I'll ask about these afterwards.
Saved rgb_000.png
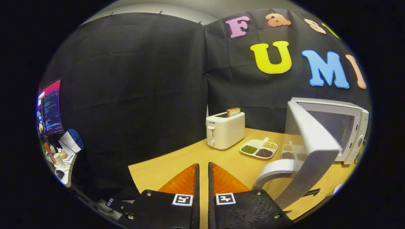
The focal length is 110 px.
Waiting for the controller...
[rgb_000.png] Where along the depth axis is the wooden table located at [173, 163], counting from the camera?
38 cm.

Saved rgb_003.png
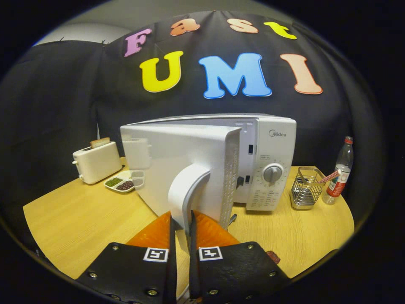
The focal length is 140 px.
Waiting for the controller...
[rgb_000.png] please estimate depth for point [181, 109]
88 cm.

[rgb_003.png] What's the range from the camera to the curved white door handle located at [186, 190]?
11 cm.

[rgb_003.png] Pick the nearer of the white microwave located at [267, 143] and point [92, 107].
The white microwave located at [267, 143].

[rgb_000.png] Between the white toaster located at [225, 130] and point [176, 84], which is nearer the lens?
The white toaster located at [225, 130].

